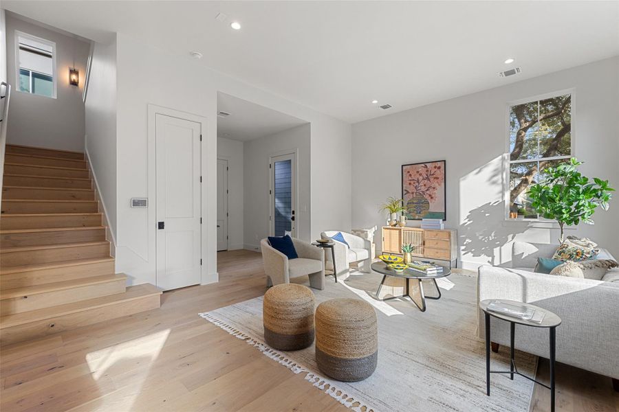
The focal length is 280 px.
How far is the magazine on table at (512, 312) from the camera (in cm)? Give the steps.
Endpoints: (486, 303), (544, 316)
Physical size ≈ 35.3 cm
Size in pixels = √((544 - 486)² + (316 - 303)²) = 59 px
Distance = focal length · physical size / size in pixels = 280 · 35.3 / 59 = 167.5 cm
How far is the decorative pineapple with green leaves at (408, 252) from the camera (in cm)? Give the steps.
Endpoints: (407, 243), (407, 264)
Physical size ≈ 27.1 cm
Size in pixels = 264 - 243 = 21 px
Distance = focal length · physical size / size in pixels = 280 · 27.1 / 21 = 361.3 cm
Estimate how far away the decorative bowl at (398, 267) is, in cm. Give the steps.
Endpoints: (387, 266), (408, 266)
Physical size ≈ 24.8 cm
Size in pixels = 408 - 387 = 21 px
Distance = focal length · physical size / size in pixels = 280 · 24.8 / 21 = 330.7 cm
